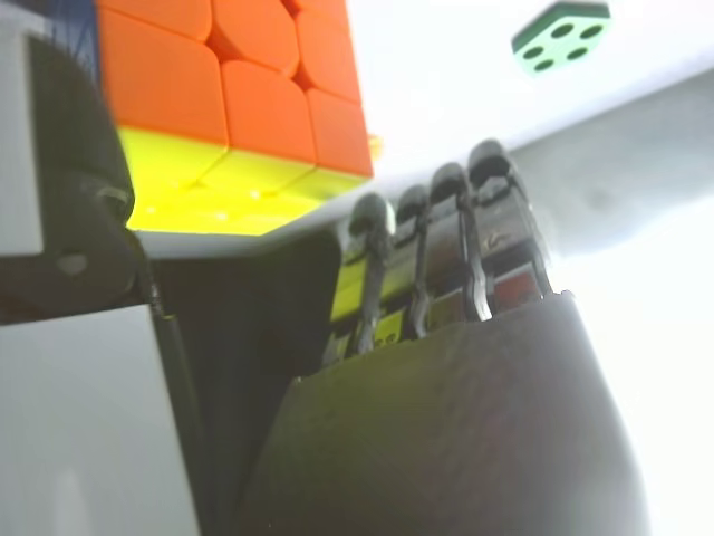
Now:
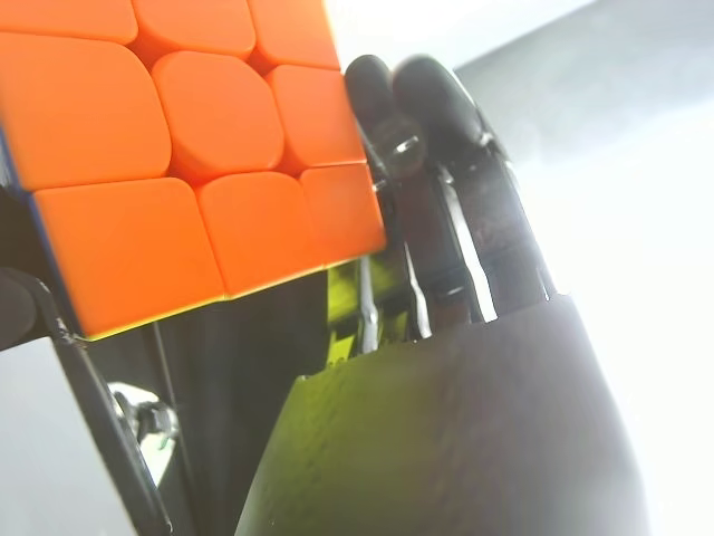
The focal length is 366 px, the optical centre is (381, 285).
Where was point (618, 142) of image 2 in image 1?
[634, 229]
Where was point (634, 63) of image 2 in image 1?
[642, 164]
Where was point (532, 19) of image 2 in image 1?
[550, 128]
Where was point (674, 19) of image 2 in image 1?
[675, 129]
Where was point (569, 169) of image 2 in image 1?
[590, 251]
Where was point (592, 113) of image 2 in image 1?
[608, 204]
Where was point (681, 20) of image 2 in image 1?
[681, 130]
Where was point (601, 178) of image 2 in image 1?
[621, 260]
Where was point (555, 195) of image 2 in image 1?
[578, 275]
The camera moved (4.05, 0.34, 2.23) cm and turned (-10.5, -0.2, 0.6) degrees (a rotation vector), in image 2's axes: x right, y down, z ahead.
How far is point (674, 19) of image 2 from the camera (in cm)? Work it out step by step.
Same point in image 1: (675, 129)
Lens distortion: too large to triangulate
Estimated depth ≈ 28.1 cm
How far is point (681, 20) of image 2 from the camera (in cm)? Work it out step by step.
Same point in image 1: (681, 130)
Lens distortion: too large to triangulate
Estimated depth ≈ 27.9 cm
